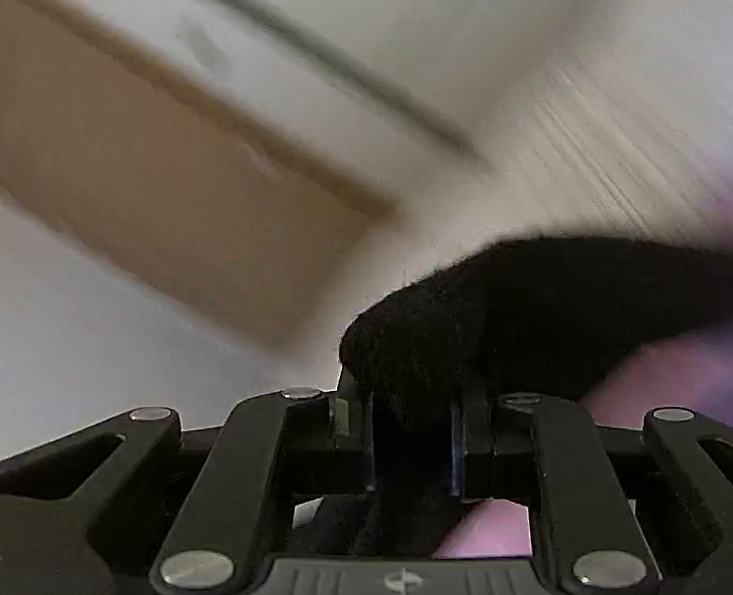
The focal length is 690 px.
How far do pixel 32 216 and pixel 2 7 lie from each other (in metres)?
0.856

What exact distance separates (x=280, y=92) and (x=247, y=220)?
0.536 m

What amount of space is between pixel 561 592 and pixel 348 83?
2323 mm

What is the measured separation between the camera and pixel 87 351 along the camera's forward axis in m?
2.443

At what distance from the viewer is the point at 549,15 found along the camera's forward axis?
2.133m

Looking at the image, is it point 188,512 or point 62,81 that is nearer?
point 188,512

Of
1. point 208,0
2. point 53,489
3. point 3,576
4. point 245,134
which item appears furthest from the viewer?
point 245,134

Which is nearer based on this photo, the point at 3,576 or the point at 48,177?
the point at 3,576

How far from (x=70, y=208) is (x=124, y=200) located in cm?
23.1

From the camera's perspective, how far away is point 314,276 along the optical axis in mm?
2779

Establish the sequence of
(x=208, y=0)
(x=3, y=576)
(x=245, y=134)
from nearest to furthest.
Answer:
(x=3, y=576), (x=208, y=0), (x=245, y=134)

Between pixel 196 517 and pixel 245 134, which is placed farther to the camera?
pixel 245 134

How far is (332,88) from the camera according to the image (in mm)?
2269

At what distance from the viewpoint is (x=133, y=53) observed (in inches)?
83.14

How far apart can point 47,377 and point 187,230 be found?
782 mm

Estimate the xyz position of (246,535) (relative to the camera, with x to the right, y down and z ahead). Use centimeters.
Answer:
(-1.2, 2.4, 6.6)

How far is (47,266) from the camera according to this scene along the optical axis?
2508 millimetres

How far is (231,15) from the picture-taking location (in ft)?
6.759

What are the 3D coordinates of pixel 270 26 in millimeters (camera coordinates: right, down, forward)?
(-317, -860, 2101)

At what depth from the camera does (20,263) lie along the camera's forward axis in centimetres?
242.2

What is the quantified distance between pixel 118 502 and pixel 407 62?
7.562ft

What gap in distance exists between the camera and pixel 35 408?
84.98 inches

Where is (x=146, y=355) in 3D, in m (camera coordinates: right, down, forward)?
(-0.854, 0.238, 2.621)
